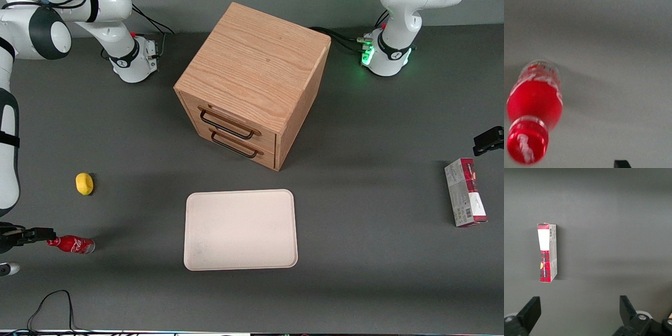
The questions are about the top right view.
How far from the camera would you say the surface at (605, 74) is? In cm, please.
35.6 cm or so.
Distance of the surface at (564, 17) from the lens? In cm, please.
It's roughly 33.0 cm from the lens.
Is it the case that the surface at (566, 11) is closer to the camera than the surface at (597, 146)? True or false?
True
